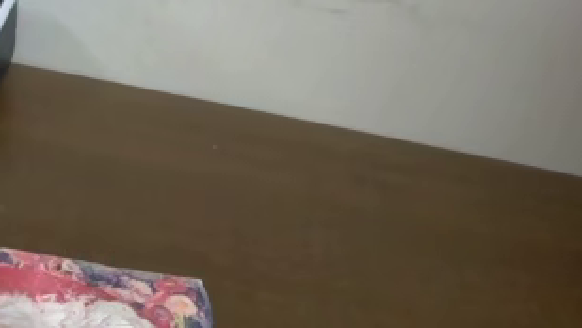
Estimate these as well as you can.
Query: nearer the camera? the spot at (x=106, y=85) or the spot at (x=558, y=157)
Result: the spot at (x=106, y=85)
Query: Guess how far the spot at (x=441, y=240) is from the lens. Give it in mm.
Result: approximately 504 millimeters
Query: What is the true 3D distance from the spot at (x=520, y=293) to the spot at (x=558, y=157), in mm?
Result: approximately 263 millimeters
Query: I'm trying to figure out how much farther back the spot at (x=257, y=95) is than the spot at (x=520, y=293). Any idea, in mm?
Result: approximately 157 millimeters
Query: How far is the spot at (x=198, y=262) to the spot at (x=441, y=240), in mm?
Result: approximately 205 millimeters
